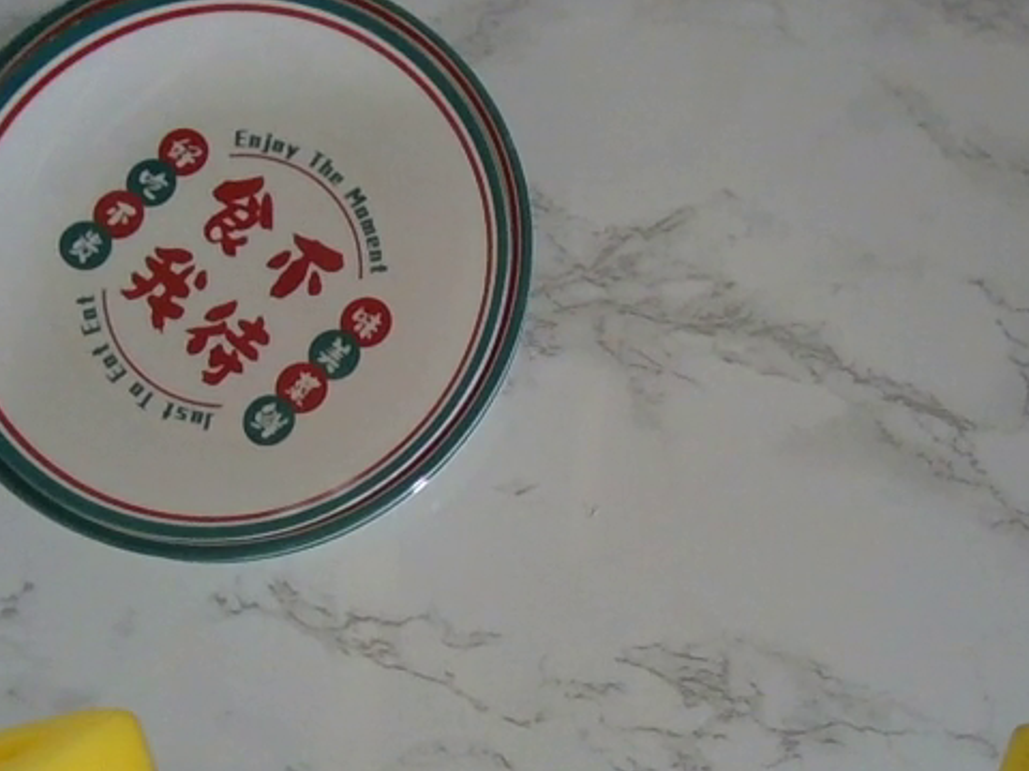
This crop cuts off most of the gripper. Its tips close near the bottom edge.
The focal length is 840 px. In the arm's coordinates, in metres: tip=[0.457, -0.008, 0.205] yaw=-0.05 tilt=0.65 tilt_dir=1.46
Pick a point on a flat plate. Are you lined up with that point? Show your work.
Flat plate: at (217, 270)
Spot straight below the gripper: (553, 661)
Gap right in the image ≈ -0.112 m
Gap up in the image ≈ 0.126 m
Image right, in the arm's axes = (cos(yaw), sin(yaw)) = (cos(-0.05), sin(-0.05)) = (0.999, -0.050)
Image up, in the arm's axes = (-sin(yaw), cos(yaw)) = (0.050, 0.999)
Move = gap right × image right + gap up × image up = -0.112 × (0.999, -0.050) + 0.126 × (0.050, 0.999) = (-0.106, 0.131) m
Target = tip + move = (0.457, -0.008) + (-0.106, 0.131) = (0.351, 0.123) m
Distance to move = √((-0.106)² + 0.131²) = 0.169 m
Lined up (within 0.02 m)? 0.169 ≥ 0.02, so no
